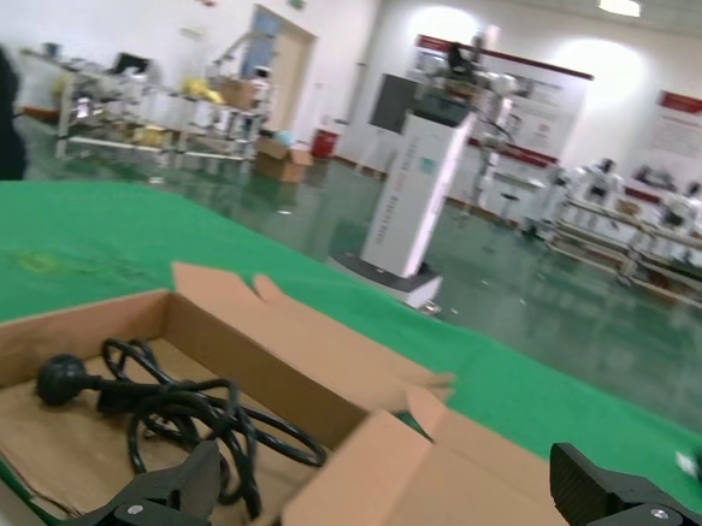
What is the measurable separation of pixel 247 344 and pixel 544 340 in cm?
321.5

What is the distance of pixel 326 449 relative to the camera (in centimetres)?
40.7

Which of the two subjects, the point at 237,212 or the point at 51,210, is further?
the point at 237,212

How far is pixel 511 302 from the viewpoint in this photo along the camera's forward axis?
3798 mm

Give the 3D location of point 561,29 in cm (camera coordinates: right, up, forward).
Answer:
(272.6, 302.4, 602.3)

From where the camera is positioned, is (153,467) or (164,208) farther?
(164,208)

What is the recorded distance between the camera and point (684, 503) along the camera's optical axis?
49.3cm

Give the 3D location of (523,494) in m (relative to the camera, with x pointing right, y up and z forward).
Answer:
(0.126, -0.170, 0.346)

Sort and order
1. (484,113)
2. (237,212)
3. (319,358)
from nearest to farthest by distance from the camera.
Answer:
(319,358) → (484,113) → (237,212)

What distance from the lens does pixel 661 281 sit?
5671 millimetres

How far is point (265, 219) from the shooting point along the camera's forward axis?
12.747ft

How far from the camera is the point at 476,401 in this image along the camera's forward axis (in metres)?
0.568

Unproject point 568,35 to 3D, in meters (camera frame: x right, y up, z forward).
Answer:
(2.811, 2.937, 6.005)

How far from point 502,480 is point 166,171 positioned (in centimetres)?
455.4

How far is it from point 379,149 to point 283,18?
2244mm

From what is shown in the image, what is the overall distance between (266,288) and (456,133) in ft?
6.412

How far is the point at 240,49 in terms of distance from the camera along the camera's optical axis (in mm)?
5948

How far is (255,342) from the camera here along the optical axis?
437mm

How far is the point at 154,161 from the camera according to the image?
4529 mm

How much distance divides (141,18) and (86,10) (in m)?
0.579

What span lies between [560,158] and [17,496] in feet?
22.461

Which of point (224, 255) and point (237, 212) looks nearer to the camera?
point (224, 255)

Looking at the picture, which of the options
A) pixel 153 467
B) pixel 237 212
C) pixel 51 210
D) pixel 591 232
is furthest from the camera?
pixel 591 232
